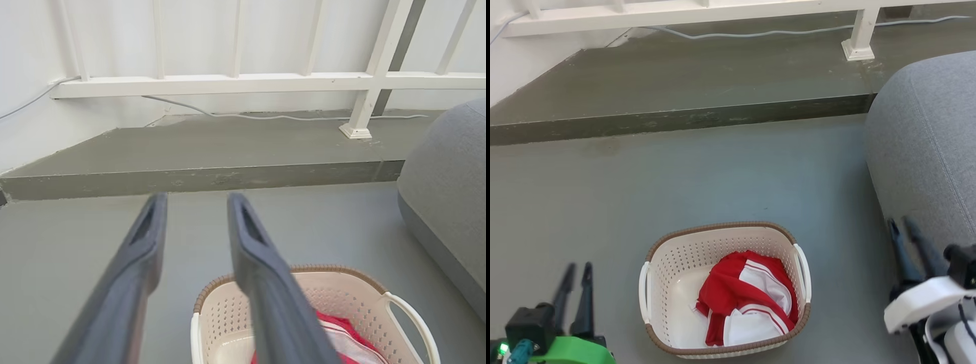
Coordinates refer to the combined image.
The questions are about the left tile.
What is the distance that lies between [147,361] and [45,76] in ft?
2.126

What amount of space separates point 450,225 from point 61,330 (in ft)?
2.291

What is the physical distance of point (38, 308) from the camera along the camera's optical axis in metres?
0.488

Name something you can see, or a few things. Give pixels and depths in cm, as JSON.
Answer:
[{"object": "basket", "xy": [330, 272], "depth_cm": 49.4}]

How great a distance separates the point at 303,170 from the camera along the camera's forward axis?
82.9 centimetres

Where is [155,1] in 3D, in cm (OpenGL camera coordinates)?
(-18.8, 39.1, -63.1)

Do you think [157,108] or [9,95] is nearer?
[9,95]

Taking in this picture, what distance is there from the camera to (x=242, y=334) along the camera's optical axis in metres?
0.506

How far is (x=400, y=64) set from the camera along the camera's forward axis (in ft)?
3.475

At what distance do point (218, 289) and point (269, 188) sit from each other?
438mm

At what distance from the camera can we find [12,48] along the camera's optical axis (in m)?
0.558

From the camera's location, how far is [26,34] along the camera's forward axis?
57.3 centimetres

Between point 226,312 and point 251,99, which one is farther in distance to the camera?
point 251,99

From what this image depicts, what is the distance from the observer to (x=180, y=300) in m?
0.549

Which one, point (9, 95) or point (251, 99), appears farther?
point (251, 99)

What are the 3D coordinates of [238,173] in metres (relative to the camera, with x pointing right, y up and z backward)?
(-0.013, 0.022, -0.790)

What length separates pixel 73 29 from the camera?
2.072 ft

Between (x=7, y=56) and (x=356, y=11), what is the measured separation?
3.123ft
